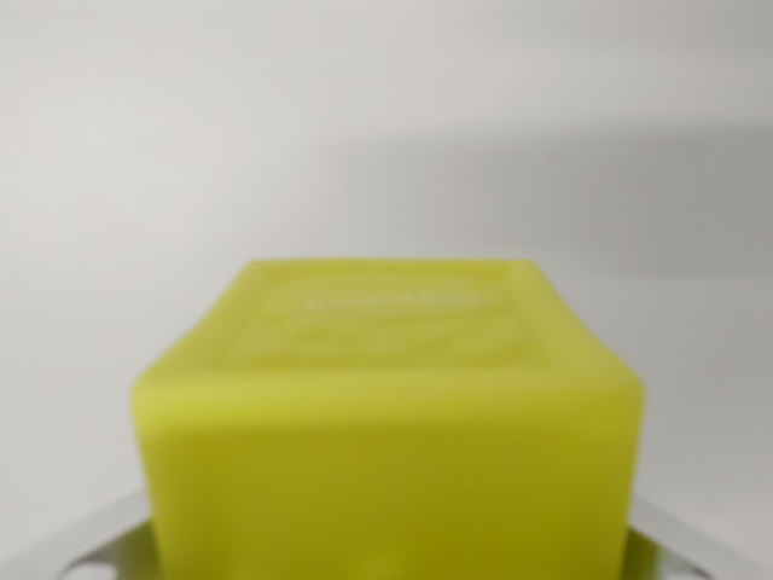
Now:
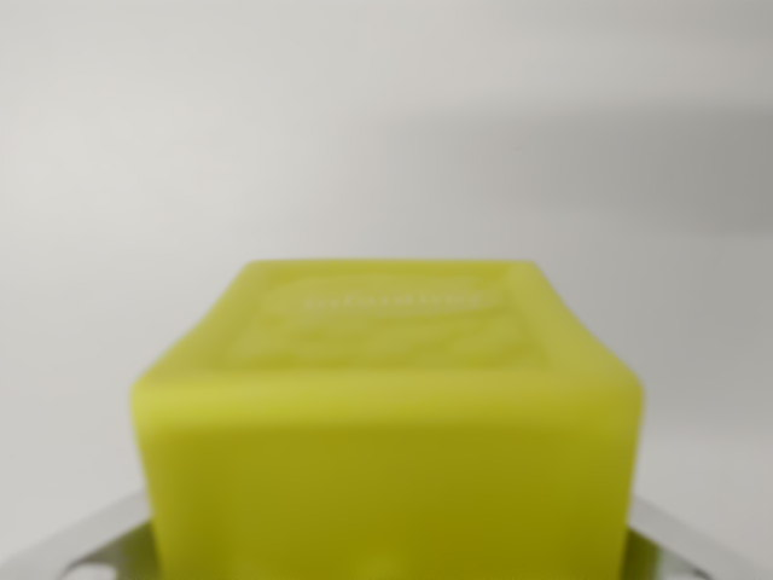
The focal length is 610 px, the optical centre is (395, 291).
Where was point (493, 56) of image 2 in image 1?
[520, 38]
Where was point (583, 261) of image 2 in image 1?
[632, 298]
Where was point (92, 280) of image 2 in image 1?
[15, 323]
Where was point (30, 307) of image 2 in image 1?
out of view
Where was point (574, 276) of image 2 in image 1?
[619, 316]
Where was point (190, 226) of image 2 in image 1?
[135, 255]
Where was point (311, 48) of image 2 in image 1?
[284, 29]
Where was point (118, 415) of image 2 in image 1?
[54, 485]
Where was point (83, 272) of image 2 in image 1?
[4, 312]
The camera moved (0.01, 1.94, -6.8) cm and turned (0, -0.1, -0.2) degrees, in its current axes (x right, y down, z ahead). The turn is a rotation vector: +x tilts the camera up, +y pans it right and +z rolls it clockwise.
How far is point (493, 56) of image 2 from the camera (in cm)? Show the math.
Same point in image 1: (520, 38)
Lens distortion: small
With the camera's turn undone = (520, 38) rotated by (0, 0.1, 0.2) degrees = (522, 38)
Disparity in x = 522 - 493 = 29 px
Pixels from centre = 522 - 395 = 127 px
Depth = (focal length · move right - pixels from centre · move ahead) / disparity = (610 · 0.01 - 127 · (-6.8)) / 29 = (6.1 - (-863.6)) / 29 = 869.7 / 29 = 30.0 cm
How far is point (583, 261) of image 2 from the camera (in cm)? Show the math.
Same point in image 1: (632, 298)
Lens distortion: small
With the camera's turn undone = (632, 298) rotated by (0, 0.1, 0.2) degrees = (633, 299)
Disparity in x = 633 - 583 = 50 px
Pixels from centre = 633 - 395 = 238 px
Depth = (focal length · move right - pixels from centre · move ahead) / disparity = (610 · 0.01 - 238 · (-6.8)) / 50 = (6.1 - (-1618.4)) / 50 = 1624.5 / 50 = 32.5 cm
